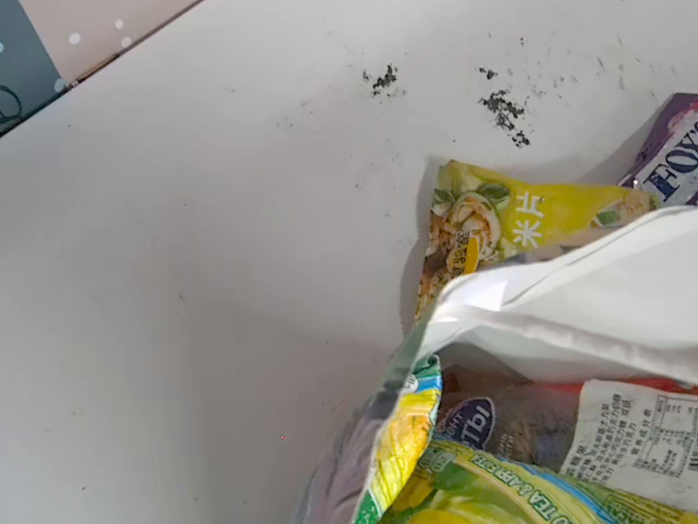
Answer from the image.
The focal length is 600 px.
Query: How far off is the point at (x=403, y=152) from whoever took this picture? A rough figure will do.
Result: From the viewpoint of this photo, the point at (x=403, y=152) is 44 centimetres away.
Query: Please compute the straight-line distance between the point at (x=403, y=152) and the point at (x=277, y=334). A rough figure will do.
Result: The distance from the point at (x=403, y=152) to the point at (x=277, y=334) is 16 centimetres.
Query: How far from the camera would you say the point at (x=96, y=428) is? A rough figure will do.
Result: The camera is separated from the point at (x=96, y=428) by 35 centimetres.
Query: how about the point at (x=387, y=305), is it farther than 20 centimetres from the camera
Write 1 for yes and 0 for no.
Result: 1
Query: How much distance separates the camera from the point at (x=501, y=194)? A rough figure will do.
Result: The point at (x=501, y=194) sits 39 centimetres from the camera.
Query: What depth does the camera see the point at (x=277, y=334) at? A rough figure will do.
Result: Measured from the camera, the point at (x=277, y=334) is 38 centimetres away.
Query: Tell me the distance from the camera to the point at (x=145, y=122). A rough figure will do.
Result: Looking through the camera, the point at (x=145, y=122) is about 42 centimetres away.
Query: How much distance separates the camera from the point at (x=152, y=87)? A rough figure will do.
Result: The distance between the lens and the point at (x=152, y=87) is 43 centimetres.
